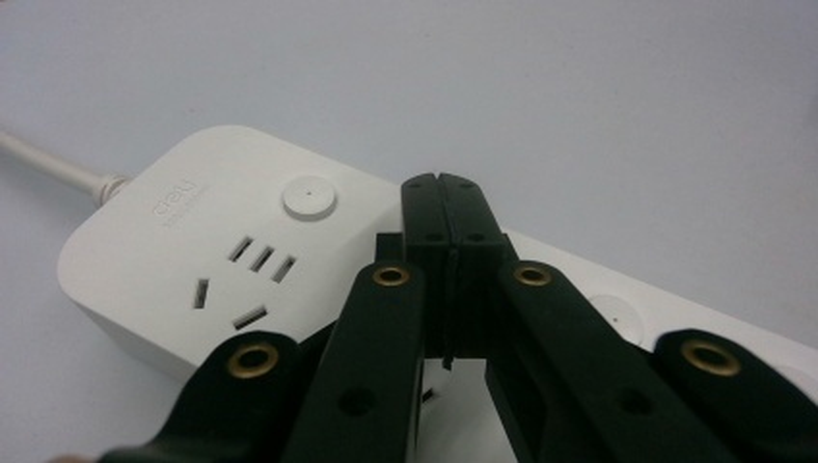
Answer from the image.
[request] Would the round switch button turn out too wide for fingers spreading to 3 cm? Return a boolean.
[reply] False
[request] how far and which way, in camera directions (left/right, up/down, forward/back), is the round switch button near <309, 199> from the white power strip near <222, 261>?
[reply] 1.9 cm right; 1.6 cm up; 1.1 cm forward
